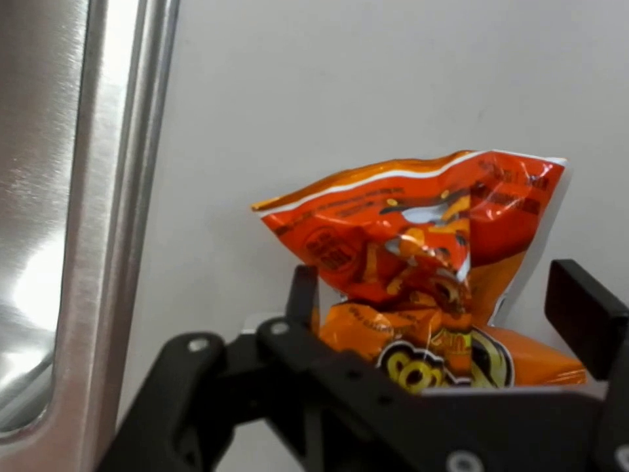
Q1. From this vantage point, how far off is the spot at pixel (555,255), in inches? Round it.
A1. 8

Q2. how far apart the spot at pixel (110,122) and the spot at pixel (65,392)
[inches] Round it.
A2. 6

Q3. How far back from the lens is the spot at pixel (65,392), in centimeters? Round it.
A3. 25

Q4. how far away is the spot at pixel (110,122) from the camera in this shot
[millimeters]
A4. 204

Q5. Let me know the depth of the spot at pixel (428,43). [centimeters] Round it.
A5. 18

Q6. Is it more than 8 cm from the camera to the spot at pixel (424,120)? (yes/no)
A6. Yes.

